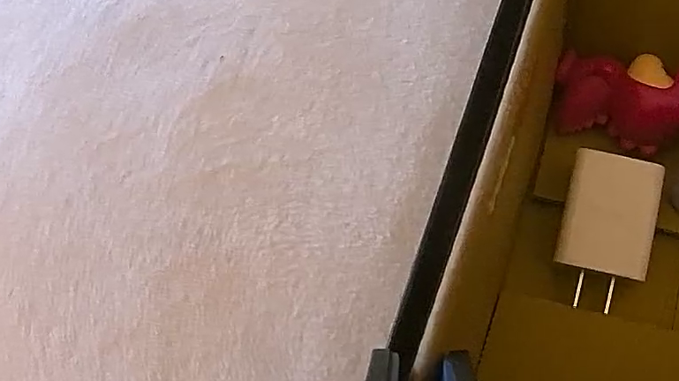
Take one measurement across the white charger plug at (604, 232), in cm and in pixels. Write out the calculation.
Real span: about 3.4 cm
Edges: (560, 223), (651, 242)
Apparent span = sqrt((651 - 560)^2 + (242 - 223)^2) = 93 px
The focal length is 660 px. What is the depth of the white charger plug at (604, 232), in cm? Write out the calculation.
Distance = focal length * real span / apparent span = 660 * 3.4 / 93 = 24.1 cm
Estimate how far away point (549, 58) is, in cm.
22.9
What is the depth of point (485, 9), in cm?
31.9
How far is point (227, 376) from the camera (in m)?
0.243
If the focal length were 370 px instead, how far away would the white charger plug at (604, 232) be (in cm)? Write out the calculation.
Distance = focal length * real span / apparent span = 370 * 3.4 / 93 = 13.5 cm
